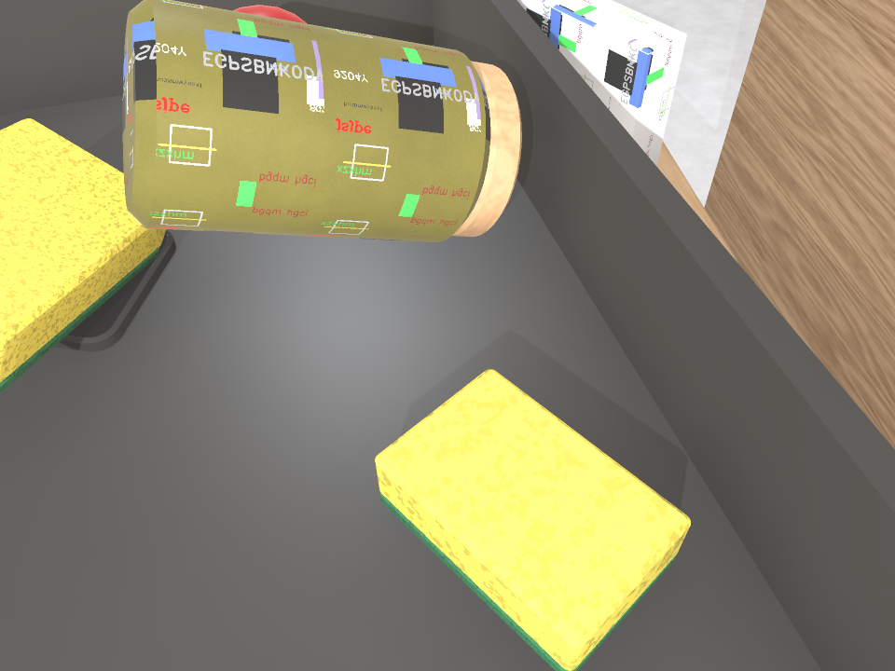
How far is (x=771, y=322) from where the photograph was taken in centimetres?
22.2

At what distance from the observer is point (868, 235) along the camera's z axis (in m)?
0.794

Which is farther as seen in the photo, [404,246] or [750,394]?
[404,246]

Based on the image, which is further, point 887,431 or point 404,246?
point 887,431

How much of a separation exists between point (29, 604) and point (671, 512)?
8.06 inches

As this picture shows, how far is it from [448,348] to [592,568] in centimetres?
12.0

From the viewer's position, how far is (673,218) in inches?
10.04

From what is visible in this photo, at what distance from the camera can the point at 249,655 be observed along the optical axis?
0.231 metres

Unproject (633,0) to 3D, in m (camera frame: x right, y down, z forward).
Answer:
(0.466, -0.841, 1.902)

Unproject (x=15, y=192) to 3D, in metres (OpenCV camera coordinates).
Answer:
(-0.162, -0.054, 0.284)

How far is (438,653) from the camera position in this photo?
0.230 meters

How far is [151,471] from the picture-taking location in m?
0.275

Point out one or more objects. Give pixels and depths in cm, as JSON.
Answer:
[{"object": "jar", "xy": [309, 130], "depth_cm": 26.9}]

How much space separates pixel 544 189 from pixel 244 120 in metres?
0.150

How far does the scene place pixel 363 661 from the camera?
229 millimetres

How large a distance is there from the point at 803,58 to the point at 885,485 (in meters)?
0.824

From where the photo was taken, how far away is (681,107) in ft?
5.147

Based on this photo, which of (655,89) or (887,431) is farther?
(887,431)
